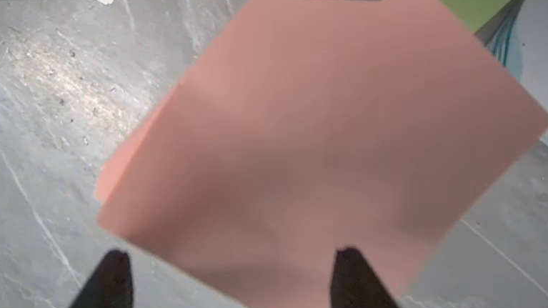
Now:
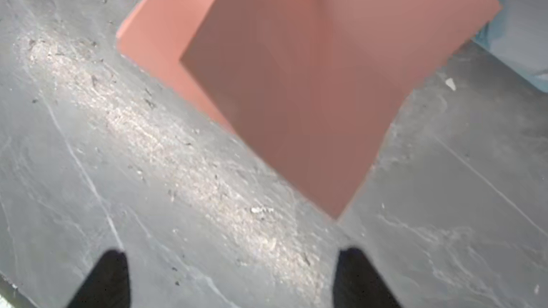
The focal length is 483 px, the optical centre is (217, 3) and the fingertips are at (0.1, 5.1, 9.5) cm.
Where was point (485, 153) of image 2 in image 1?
[497, 220]
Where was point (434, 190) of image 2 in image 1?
[442, 261]
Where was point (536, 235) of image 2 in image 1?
out of view
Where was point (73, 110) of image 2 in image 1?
[41, 176]
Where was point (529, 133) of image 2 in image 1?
[545, 199]
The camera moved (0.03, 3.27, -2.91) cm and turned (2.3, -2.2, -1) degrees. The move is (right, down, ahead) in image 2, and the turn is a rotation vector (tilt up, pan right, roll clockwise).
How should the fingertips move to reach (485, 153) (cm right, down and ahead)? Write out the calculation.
Same point in image 1: (497, 220)
Lens distortion: small
Corrected for the turn = (497, 220) rotated by (-2.3, 2.2, 1) degrees = (524, 255)
Parallax in y = 255 − 153 = 102 px
Pixels from centre = 255 − 3 = 252 px
Depth = (focal length × move down − pixels from centre × move ahead) / parallax = (483 × 3.27 − 252 × (-2.91)) / 102 = (1579.41 − (-733.32)) / 102 = 2312.73 / 102 = 22.7 cm
Right of the camera ≈ 12.6 cm
Down from the camera ≈ 6.6 cm
From the fingertips = (right, down, depth) − fingertips = (12.6, 6.6, 22.7) − (0.1, 5.1, 9.5) = (12.5, 1.5, 13.2) cm
Is that point where the fingertips would close? no
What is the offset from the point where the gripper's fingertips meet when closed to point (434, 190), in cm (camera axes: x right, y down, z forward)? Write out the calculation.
Same point in image 1: (442, 261)
Lens distortion: small
Corrected for the turn = (442, 261) rotated by (-2.3, 2.2, 1) degrees = (466, 296)
Parallax in y = 296 − 190 = 106 px
Pixels from centre = 296 − 3 = 293 px
Depth = (focal length × move down − pixels from centre × move ahead) / parallax = (483 × 3.27 − 293 × (-2.91)) / 106 = (1579.41 − (-852.63)) / 106 = 2432.04 / 106 = 22.9 cm
Right of the camera ≈ 10.3 cm
Down from the camera ≈ 8.3 cm
From the fingertips = (right, down, depth) − fingertips = (10.3, 8.3, 22.9) − (0.1, 5.1, 9.5) = (10.2, 3.2, 13.4) cm
Is that point where the fingertips would close? no
